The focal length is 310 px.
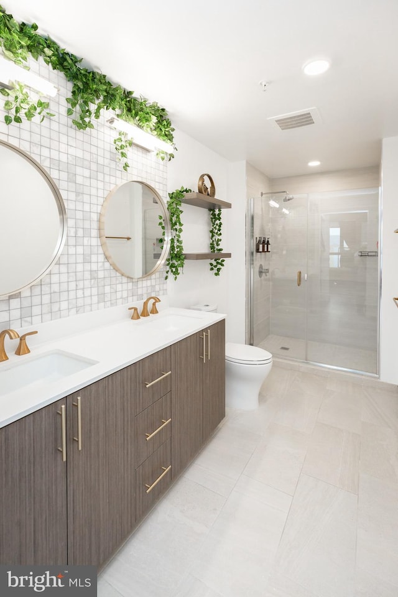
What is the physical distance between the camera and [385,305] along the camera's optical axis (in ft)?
9.77

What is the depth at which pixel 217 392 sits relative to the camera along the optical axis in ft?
7.15

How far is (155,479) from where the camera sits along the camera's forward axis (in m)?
1.54

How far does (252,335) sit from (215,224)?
59.0 inches

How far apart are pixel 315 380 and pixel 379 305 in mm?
996

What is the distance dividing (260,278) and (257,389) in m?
1.75

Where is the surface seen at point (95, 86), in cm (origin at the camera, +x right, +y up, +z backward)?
(-59, 120, -175)

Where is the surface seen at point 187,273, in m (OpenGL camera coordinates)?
(-0.11, 0.22, -2.81)

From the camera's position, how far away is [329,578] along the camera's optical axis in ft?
4.14

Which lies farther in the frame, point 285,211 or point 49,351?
point 285,211

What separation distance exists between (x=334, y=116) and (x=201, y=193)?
3.86ft

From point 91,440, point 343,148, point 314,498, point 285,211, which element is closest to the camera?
point 91,440

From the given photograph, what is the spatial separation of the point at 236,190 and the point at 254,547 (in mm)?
3196

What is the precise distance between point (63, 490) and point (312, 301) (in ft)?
11.2

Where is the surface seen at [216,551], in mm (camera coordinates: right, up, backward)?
(80, -1134, -1383)

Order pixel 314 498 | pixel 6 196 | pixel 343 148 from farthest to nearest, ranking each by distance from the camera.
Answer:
pixel 343 148 → pixel 314 498 → pixel 6 196

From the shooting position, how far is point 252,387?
2561 mm

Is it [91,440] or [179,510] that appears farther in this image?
[179,510]

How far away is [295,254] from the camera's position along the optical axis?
387 centimetres

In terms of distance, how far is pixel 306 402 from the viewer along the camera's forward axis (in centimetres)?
277

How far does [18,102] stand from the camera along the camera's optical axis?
4.60 ft

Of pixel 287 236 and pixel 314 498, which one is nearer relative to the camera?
pixel 314 498

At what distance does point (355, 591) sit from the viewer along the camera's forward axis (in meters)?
1.21
